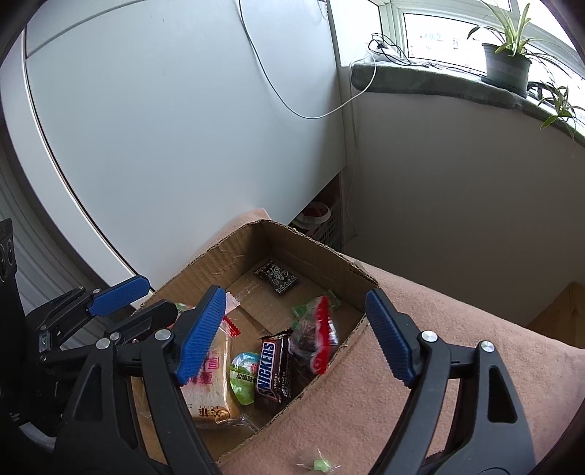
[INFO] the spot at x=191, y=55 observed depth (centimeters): 21.4
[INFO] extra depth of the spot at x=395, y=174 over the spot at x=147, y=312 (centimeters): 48.5
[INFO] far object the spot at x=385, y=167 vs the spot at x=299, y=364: spot at x=385, y=167
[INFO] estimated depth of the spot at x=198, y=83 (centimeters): 24.6
